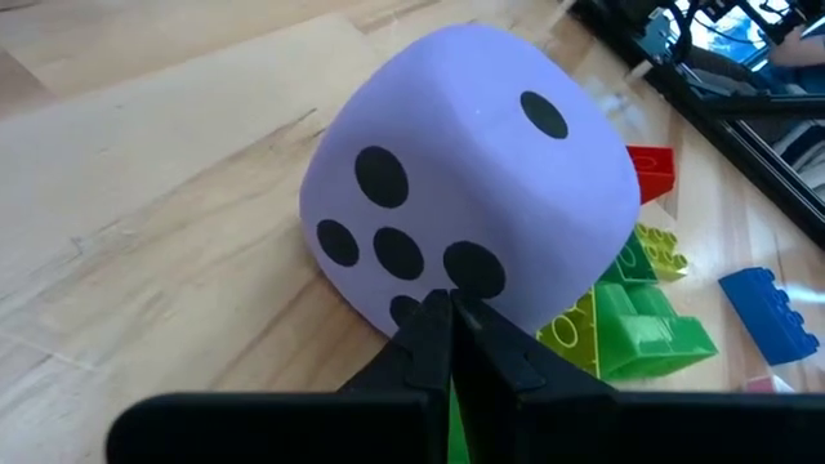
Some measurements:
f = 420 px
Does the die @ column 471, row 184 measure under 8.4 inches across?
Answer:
yes
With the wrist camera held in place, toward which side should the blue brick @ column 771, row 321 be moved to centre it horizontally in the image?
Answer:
left
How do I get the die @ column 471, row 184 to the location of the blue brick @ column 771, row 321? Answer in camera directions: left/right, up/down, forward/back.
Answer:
right: 9 inches; down: 3 inches; forward: 7 inches
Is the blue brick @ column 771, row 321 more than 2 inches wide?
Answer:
no
